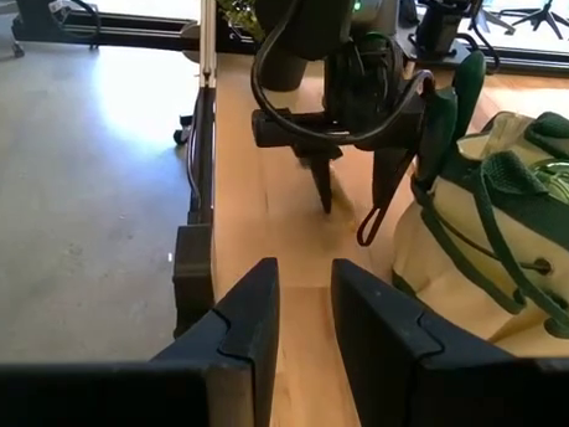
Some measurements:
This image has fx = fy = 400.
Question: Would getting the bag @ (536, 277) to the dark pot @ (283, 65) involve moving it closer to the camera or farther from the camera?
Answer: farther

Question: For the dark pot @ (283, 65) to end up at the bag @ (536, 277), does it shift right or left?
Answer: right

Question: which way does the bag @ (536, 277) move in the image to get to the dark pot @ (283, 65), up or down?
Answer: up

